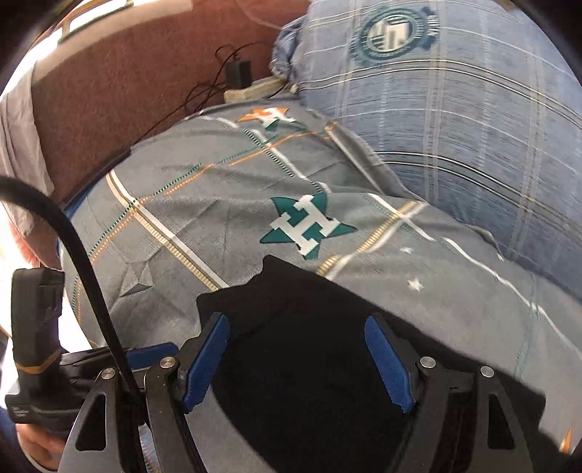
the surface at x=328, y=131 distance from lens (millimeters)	336
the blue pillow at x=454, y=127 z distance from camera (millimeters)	204
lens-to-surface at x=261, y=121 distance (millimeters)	304
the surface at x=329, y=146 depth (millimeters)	325
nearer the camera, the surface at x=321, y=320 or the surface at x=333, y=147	surface at x=321, y=320
